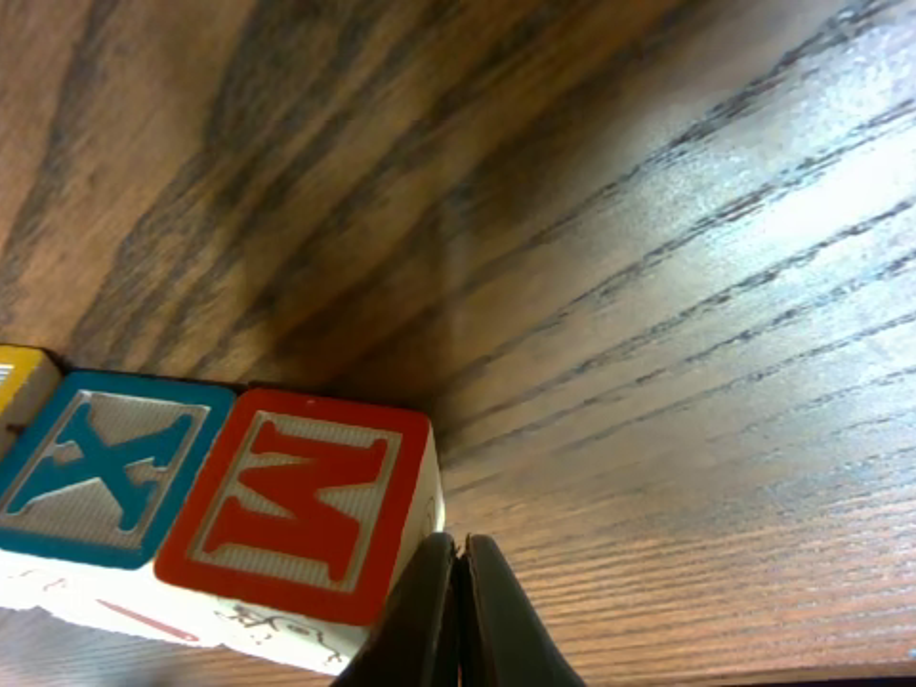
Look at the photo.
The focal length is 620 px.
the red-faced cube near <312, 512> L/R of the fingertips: left
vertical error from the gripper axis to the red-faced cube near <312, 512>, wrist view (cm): up 1.7
